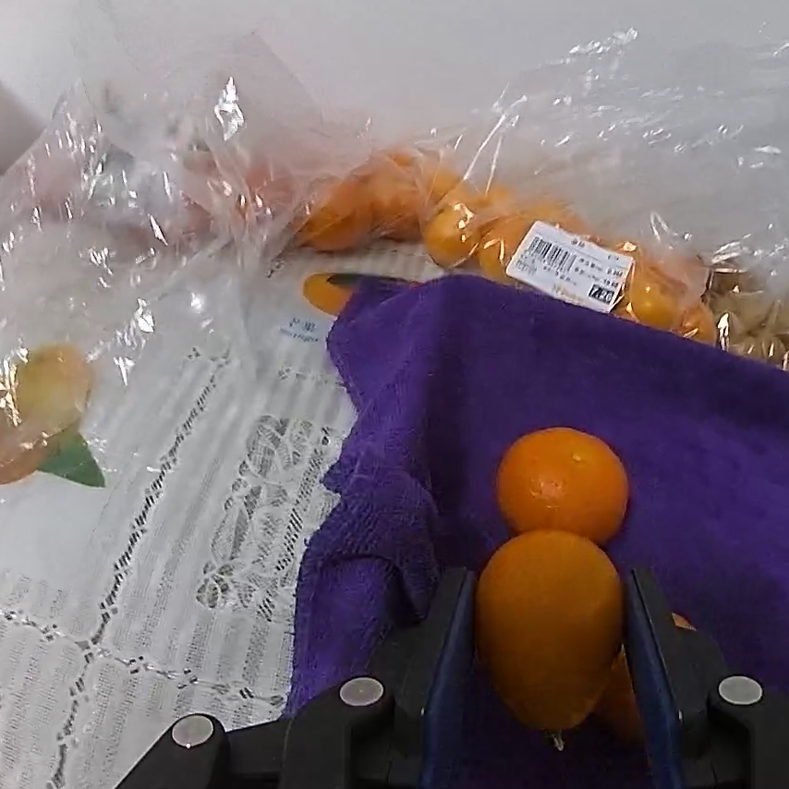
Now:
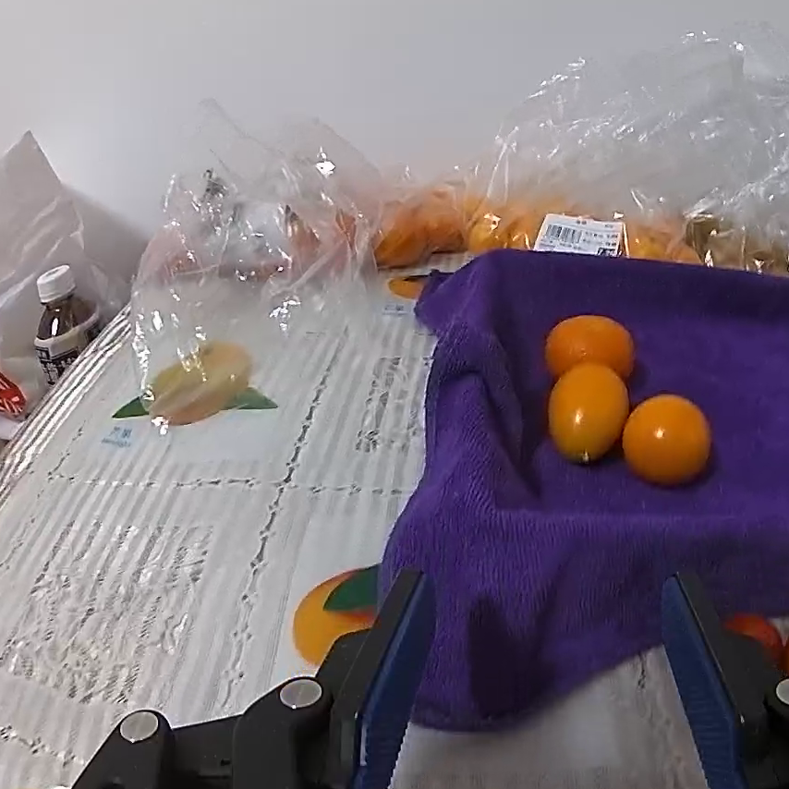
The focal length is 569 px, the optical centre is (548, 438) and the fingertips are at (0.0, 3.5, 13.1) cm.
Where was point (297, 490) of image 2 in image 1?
[110, 662]
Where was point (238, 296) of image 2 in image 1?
[89, 284]
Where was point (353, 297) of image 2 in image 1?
[250, 295]
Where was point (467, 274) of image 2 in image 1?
[410, 306]
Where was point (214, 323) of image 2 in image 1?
[54, 318]
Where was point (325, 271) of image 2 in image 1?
[213, 262]
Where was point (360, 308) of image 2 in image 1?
[256, 315]
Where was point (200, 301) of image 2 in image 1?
[36, 289]
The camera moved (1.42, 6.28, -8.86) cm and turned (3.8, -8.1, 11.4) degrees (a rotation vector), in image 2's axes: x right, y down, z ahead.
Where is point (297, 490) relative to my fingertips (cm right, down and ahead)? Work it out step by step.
In image 1: (110, 662)
Lens distortion: too large to triangulate
Depth by eye: about 20.2 cm
Right of the camera: about -9.6 cm
Down from the camera: about 2.0 cm
Offset = (right, down, depth) - fingertips = (-9.6, 2.0, 20.2) - (0.0, 3.5, 13.1) = (-9.6, -1.5, 7.1) cm
Would closing now pinch that exact spot? no
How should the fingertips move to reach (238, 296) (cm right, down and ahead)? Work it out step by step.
In image 1: (89, 284)
Lens distortion: too large to triangulate
Depth by eye: about 26.8 cm
Right of the camera: about -16.8 cm
Down from the camera: about -7.7 cm
Offset = (right, down, depth) - fingertips = (-16.8, -7.7, 26.8) - (0.0, 3.5, 13.1) = (-16.8, -11.2, 13.7) cm
Would closing now pinch that exact spot? no
